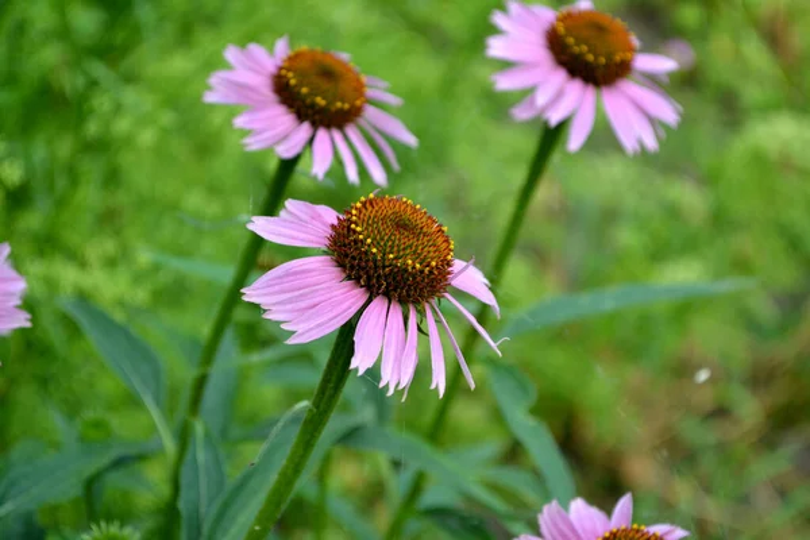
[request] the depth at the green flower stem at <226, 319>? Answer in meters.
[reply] about 0.417 meters
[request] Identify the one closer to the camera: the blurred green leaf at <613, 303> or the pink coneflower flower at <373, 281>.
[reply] the pink coneflower flower
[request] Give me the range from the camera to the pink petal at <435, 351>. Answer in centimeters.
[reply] about 32.8 centimeters
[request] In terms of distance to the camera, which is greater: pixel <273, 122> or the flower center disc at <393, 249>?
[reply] pixel <273, 122>
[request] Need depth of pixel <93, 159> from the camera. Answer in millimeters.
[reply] about 588 millimeters
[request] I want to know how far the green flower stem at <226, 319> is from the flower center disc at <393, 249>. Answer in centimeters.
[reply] about 10.3 centimeters
